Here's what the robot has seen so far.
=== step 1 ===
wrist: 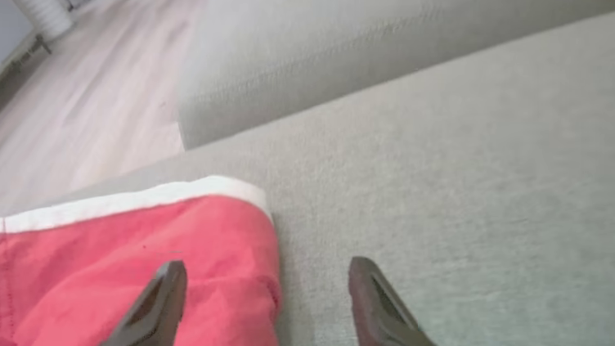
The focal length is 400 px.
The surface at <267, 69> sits 51 cm from the camera.
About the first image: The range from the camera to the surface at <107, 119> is 153 cm.
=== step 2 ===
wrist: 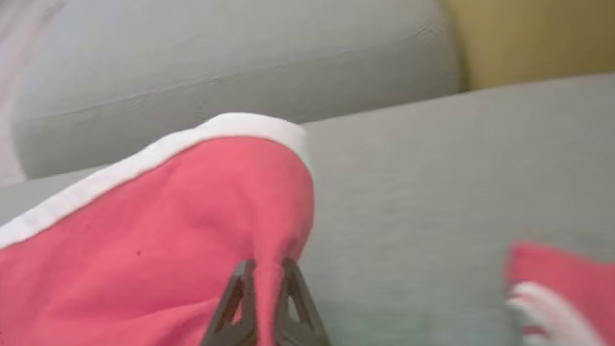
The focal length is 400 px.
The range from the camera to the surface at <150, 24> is 51 cm.
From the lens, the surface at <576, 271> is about 18 cm away.
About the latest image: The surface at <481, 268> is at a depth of 20 cm.
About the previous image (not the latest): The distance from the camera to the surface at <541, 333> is 14 cm.
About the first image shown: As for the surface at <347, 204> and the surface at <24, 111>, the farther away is the surface at <24, 111>.
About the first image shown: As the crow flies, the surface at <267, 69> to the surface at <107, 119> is 125 cm.
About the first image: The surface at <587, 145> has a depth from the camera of 20 cm.
